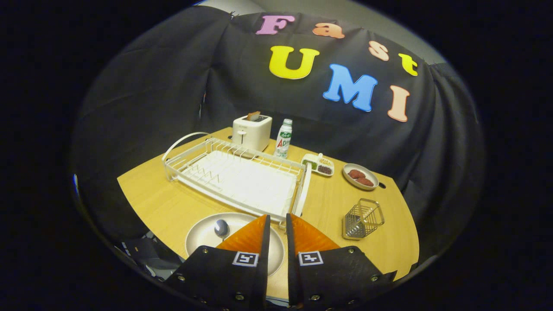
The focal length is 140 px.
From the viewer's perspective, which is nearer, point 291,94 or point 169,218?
point 169,218

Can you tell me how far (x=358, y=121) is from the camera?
77.9 cm

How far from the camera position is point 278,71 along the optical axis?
0.749 m

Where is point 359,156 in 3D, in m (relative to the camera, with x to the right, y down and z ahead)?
(0.543, -0.039, 0.862)

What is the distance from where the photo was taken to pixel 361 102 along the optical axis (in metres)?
0.722

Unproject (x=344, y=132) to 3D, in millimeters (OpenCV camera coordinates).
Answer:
(415, -213, 832)

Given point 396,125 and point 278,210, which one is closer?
point 278,210

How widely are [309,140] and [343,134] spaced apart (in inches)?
9.17

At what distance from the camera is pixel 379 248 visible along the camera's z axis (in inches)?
9.42

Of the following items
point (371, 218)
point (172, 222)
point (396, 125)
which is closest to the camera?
point (172, 222)

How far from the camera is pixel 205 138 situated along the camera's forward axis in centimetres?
66.0

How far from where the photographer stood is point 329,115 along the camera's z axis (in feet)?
2.661

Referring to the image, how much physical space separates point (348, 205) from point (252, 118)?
54.4cm

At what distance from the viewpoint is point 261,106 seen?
2.849 ft

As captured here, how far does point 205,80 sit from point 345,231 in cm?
125.4

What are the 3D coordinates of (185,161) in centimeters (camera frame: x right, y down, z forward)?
(-34.9, 0.3, 44.3)

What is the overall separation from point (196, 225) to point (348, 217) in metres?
0.382

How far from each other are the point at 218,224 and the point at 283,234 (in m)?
0.145

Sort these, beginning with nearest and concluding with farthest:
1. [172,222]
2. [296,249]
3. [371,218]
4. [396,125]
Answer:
[296,249] < [172,222] < [371,218] < [396,125]

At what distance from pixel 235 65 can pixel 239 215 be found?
1.059 m

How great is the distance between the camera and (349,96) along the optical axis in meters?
0.729

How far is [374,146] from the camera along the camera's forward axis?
80.4 centimetres

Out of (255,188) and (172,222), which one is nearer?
(172,222)
